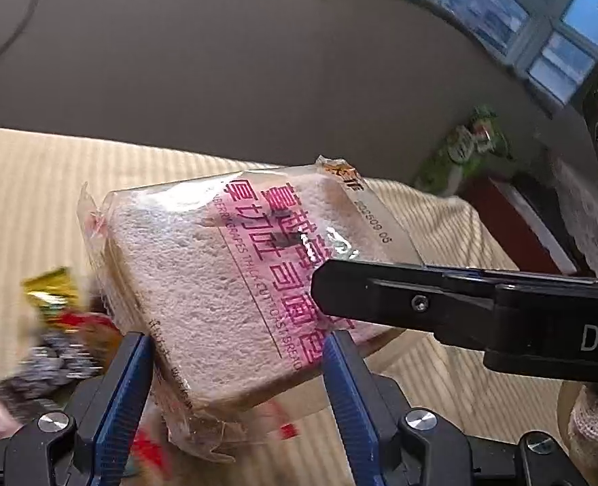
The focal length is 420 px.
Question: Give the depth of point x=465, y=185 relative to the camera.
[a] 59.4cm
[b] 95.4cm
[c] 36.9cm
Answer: [b] 95.4cm

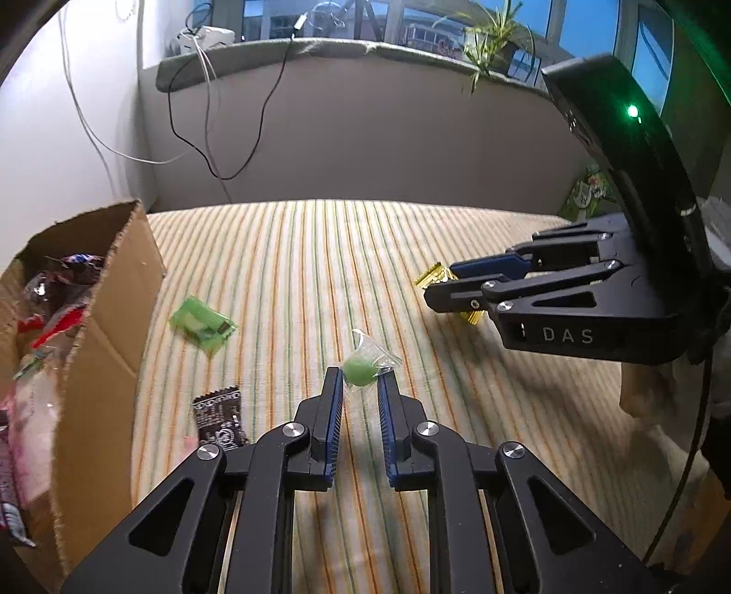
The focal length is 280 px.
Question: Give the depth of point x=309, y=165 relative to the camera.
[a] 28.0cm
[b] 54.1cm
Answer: [b] 54.1cm

